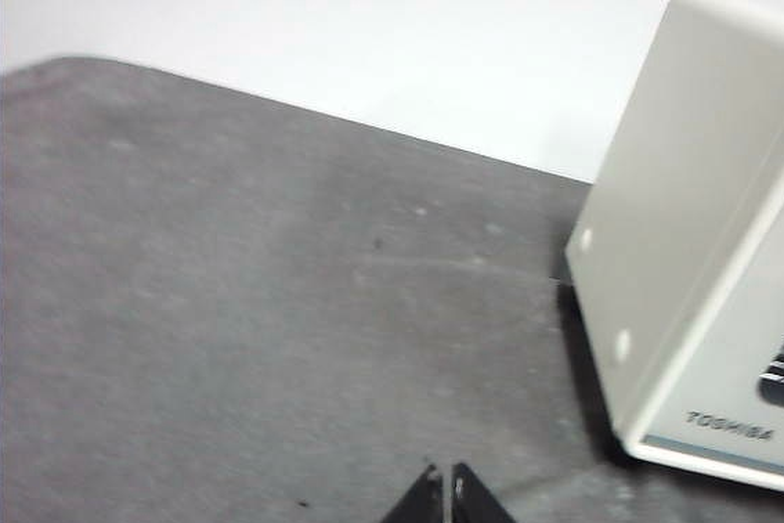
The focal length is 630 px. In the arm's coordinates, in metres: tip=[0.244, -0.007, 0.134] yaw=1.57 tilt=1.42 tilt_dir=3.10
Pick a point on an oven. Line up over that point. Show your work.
Oven: at (715, 235)
Spot straight below the gripper: below the picture
Offset right in the picture: about 0.100 m
Offset up in the picture: about 0.140 m
Picture right, in the arm's axes = (cos(yaw), sin(yaw)) = (cos(1.57), sin(1.57)) = (0.001, 1.000)
Picture up, in the arm's axes = (-sin(yaw), cos(yaw)) = (-1.000, 0.001)
Move = offset right * picture right + offset up * picture up = 0.100 * (0.001, 1.000) + 0.140 * (-1.000, 0.001) = (-0.140, 0.100) m
Goal = tip + move = (0.244, -0.007) + (-0.140, 0.100) = (0.104, 0.093) m
Distance to move = sqrt((-0.140)^2 + 0.100^2) = 0.172 m
Lined up to begin with (within 0.02 m)? 0.172 >= 0.02, so no
